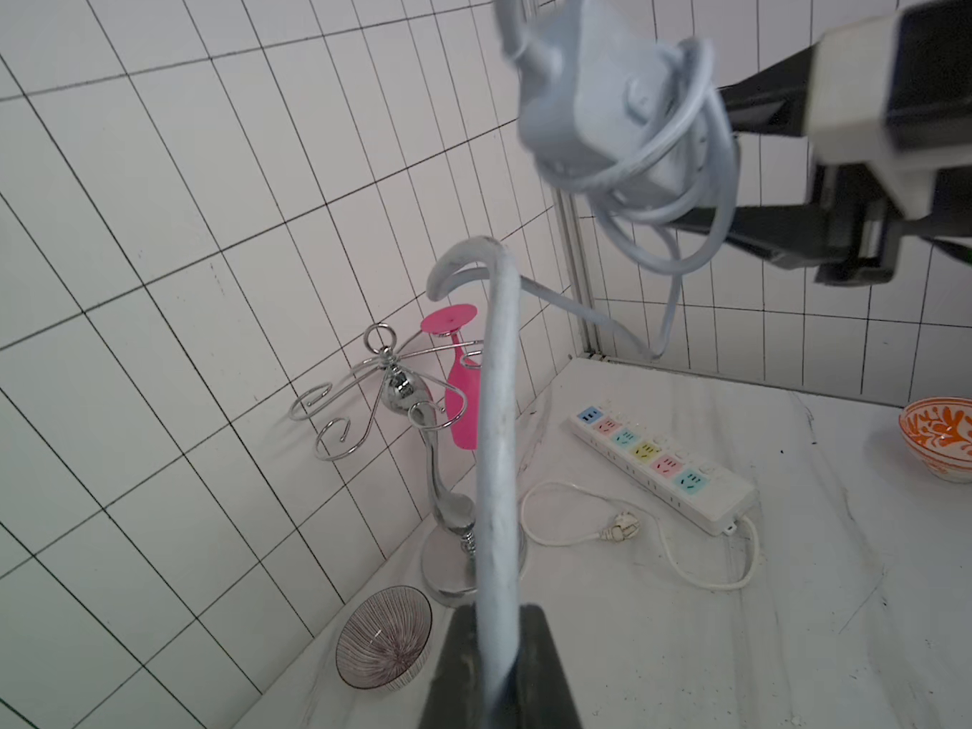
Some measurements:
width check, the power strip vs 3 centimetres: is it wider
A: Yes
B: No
A
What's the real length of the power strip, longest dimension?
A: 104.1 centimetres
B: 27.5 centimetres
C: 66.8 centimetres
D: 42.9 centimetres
B
